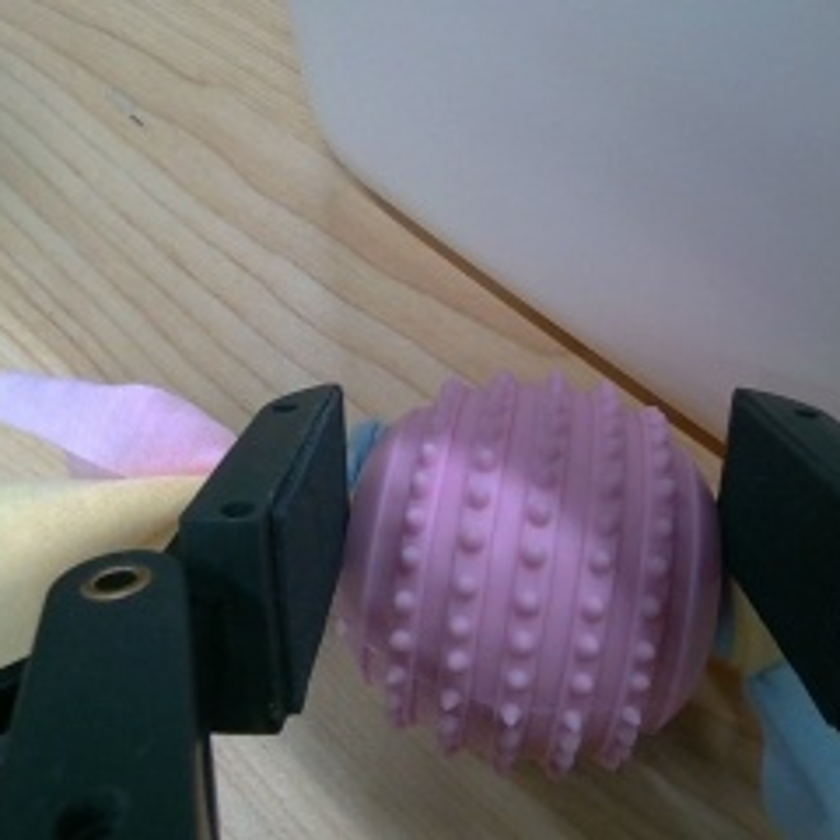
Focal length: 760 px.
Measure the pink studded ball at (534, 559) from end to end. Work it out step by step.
Physical size ~ 5.2 cm
Edge pixels: (504, 768), (560, 380)
Size in pixels = sqrt((560 - 504)**2 + (768 - 380)**2) = 392 px
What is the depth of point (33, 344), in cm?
16.7
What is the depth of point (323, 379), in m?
0.164
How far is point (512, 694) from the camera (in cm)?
8.9
